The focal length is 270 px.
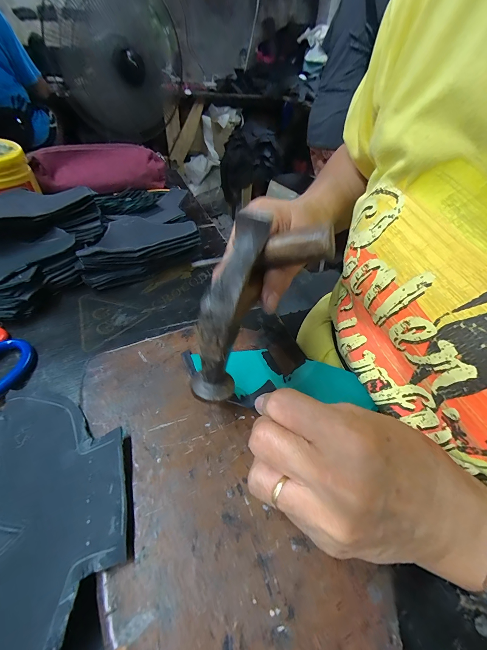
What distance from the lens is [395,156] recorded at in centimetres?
18.5

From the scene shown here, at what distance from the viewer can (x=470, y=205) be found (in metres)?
0.157

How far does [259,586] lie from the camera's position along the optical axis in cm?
14.0

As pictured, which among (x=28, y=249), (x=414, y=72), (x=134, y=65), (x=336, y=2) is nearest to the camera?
(x=414, y=72)

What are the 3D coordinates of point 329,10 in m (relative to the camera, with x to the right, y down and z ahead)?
(0.464, -1.701, 1.463)

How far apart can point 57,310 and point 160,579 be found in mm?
277

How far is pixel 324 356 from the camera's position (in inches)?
11.53

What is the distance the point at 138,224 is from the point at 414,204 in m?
0.334

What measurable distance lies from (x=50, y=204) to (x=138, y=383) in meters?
0.287

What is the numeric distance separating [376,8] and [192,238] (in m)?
1.084

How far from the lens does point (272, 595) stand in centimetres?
13.8

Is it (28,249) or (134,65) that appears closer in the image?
(28,249)

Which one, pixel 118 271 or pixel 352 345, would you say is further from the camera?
pixel 118 271

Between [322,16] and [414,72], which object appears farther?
[322,16]

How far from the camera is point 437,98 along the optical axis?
15.8cm

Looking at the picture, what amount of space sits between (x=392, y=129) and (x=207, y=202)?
1911 mm

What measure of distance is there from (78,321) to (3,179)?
0.282 m

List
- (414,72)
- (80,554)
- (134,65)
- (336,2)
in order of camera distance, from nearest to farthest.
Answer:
(80,554) → (414,72) → (134,65) → (336,2)

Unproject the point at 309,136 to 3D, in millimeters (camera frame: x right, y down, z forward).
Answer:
(264, -756, 1082)

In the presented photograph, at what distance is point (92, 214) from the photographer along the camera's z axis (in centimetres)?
36.4

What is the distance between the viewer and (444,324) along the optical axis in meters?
0.156

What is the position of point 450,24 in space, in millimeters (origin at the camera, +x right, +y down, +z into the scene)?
(117, -169, 152)

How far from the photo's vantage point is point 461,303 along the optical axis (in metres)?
0.152
